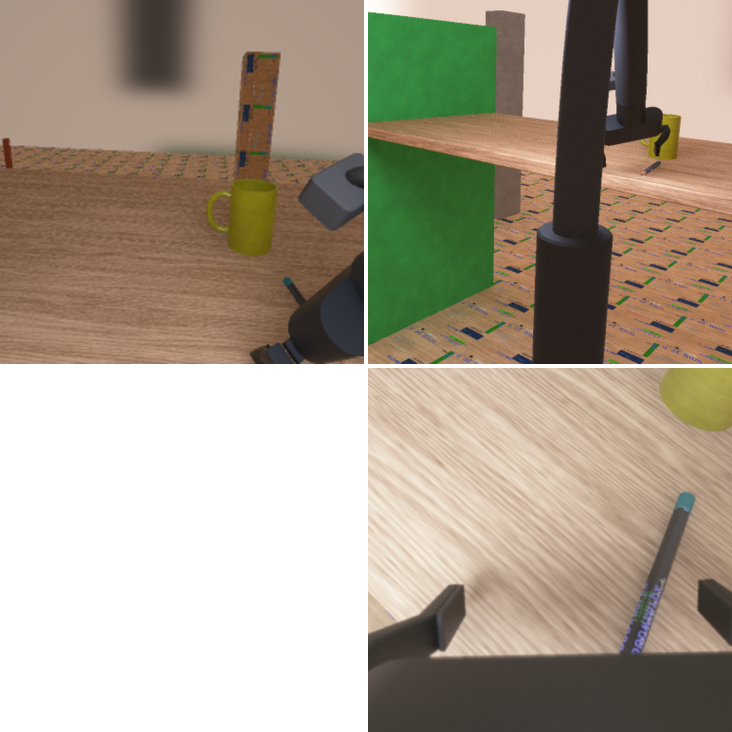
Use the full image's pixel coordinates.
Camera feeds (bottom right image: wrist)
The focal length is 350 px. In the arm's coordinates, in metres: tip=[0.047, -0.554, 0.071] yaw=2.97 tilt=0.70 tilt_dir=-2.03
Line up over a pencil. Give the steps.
Pencil: pixel (657, 576)
Going straight down, the gripper lands at: (566, 611)
Error right in the picture ≈ 0.049 m
Error up in the picture ≈ 0.019 m
Picture right, in the arm's axes = (cos(yaw), sin(yaw)) = (cos(2.97), sin(2.97)) = (-0.985, 0.171)
Picture up, in the arm's axes = (-sin(yaw), cos(yaw)) = (-0.171, -0.985)
Move = error right × picture right + error up × picture up = 0.049 × (-0.985, 0.171) + 0.019 × (-0.171, -0.985) = (-0.052, -0.010) m
Target = tip + move = (0.047, -0.554) + (-0.052, -0.010) = (-0.005, -0.564) m
Length of the move = √((-0.052)² + (-0.010)²) = 0.053 m
Lined up already (within 0.02 m)? 0.053 ≥ 0.02, so no
